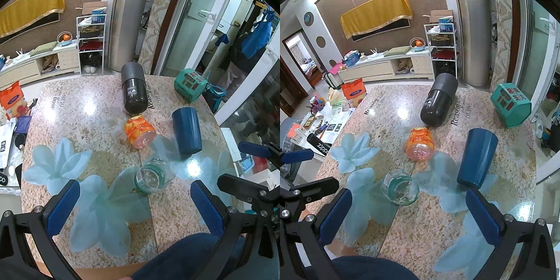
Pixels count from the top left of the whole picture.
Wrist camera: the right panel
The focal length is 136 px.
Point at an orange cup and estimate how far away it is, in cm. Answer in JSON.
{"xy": [420, 144], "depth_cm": 28.1}
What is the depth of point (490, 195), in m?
0.25
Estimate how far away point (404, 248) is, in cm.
23.5
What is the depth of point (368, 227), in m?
0.28
